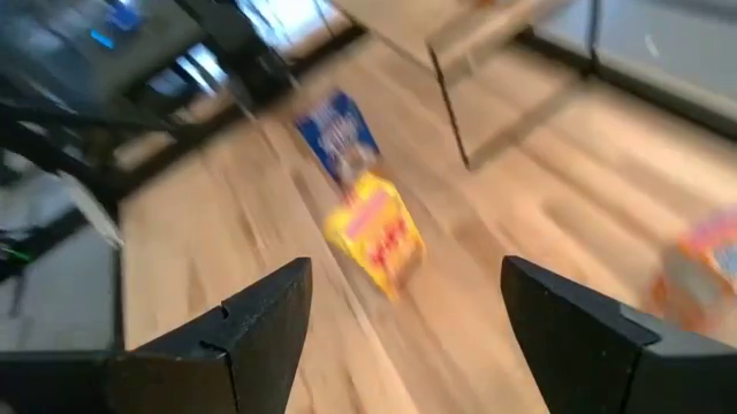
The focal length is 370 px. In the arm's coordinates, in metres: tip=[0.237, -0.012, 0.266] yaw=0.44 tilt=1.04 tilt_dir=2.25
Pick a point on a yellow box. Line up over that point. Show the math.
Yellow box: at (374, 240)
Going straight down, the gripper lands at: (509, 408)
Error right in the picture ≈ -0.087 m
Error up in the picture ≈ 0.133 m
Picture right, in the arm's axes = (cos(yaw), sin(yaw)) = (cos(0.44), sin(0.44)) = (0.905, 0.426)
Picture up, in the arm's axes = (-sin(yaw), cos(yaw)) = (-0.426, 0.905)
Move = error right * picture right + error up * picture up = -0.087 * (0.905, 0.426) + 0.133 * (-0.426, 0.905) = (-0.135, 0.083) m
New position = tip + move = (0.237, -0.012) + (-0.135, 0.083) = (0.102, 0.071) m
Length of the move = sqrt((-0.135)^2 + 0.083^2) = 0.158 m
Lined up before moving (within 0.02 m)? 0.158 >= 0.02, so no
